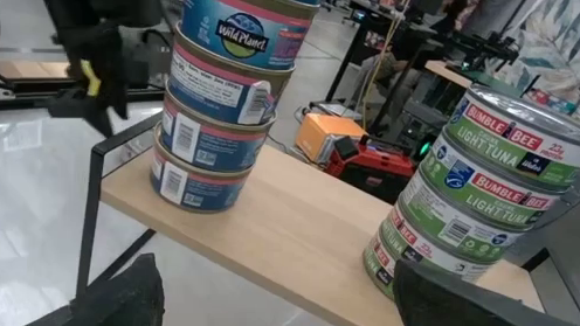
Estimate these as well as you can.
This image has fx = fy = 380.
Question: Which way must you shift to be aligned with the green-labelled tin at (x=531, y=141): left or right?
Answer: right

Question: The blue-labelled tin at (x=250, y=28) — depth?
Answer: 0.221 m

Question: Distance of the green-labelled tin at (x=531, y=141) from the lens?
Answer: 0.217 m

Question: The blue-labelled tin at (x=250, y=28) — how much sideways and how much up or down to line up?
Answer: left: 0.008 m, up: 0.076 m

Question: tell me up or down in the wrist image to point at the green-labelled tin at (x=531, y=141)
Answer: up

